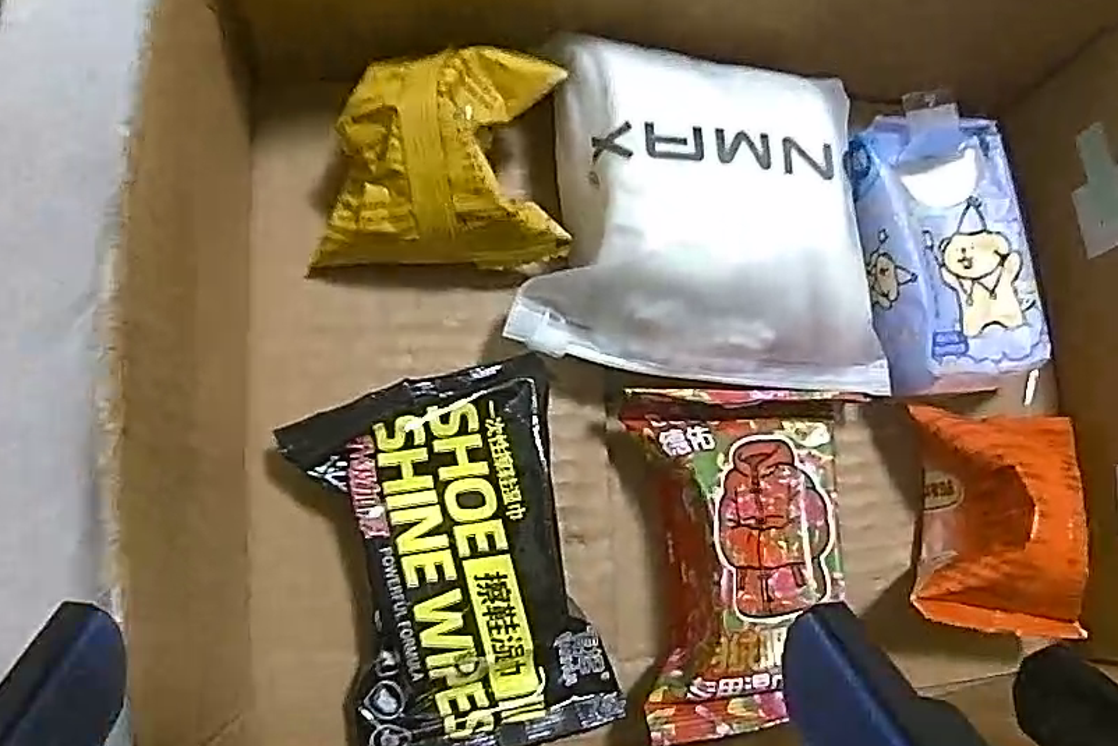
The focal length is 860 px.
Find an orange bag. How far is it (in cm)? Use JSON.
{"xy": [1004, 509], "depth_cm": 23.0}
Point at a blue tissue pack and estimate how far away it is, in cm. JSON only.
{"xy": [958, 307], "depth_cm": 25.5}
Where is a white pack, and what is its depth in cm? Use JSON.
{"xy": [703, 181], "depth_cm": 23.3}
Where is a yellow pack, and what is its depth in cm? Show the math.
Pixel: (416, 194)
Edge pixels: (439, 53), (440, 262)
Apparent span = sqrt((440 - 439)^2 + (262 - 53)^2) = 209 px
Real span ≈ 6.2 cm
Distance from the camera = focal length * real span / apparent span = 860 * 6.2 / 209 = 25.5 cm
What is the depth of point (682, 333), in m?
0.24
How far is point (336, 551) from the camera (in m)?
0.26
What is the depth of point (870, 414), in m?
0.28
